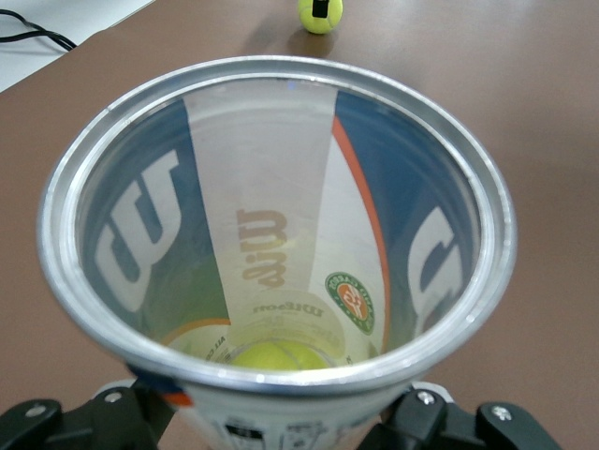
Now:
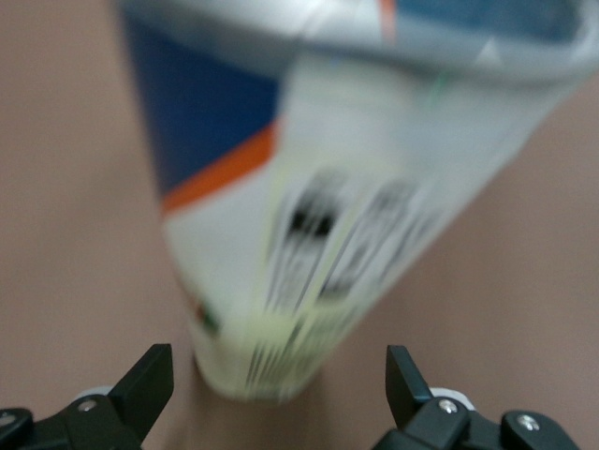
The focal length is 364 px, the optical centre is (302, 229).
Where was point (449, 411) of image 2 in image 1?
on the gripper
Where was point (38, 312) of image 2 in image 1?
[85, 388]
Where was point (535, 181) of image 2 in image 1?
[569, 233]
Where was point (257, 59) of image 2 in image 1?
moved
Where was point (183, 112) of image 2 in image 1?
moved
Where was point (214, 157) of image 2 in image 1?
moved
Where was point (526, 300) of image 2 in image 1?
[565, 368]
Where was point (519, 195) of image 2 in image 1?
[552, 250]
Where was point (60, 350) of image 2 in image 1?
hidden
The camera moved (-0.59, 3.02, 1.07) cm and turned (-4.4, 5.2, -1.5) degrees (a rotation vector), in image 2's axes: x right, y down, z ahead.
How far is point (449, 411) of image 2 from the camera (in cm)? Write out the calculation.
In image 1: it moves with the camera, so can't triangulate
Depth by eye ≈ 10.3 cm
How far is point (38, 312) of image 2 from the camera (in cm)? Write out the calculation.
In image 1: (85, 388)
Lens distortion: small
With the camera's turn undone = (85, 388) rotated by (4.4, -5.2, 1.5) degrees = (41, 358)
Disparity in y = 358 − 312 = 46 px
Pixels from centre = 358 − 229 = 129 px
Depth = (focal length × move down − pixels from centre × move ahead) / disparity = (364 × 3.02 − 129 × 1.07) / 46 = (1099.28 − 138.03) / 46 = 961.25 / 46 = 20.9 cm
